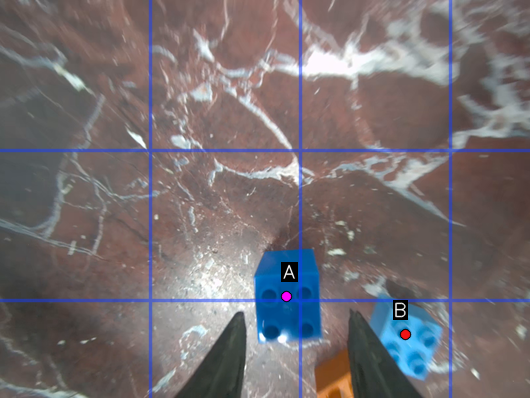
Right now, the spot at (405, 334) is 7.7 cm from the gripper tips.
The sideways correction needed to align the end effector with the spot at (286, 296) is 0.5 cm to the left.
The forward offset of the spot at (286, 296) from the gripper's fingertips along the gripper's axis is 1.3 cm.
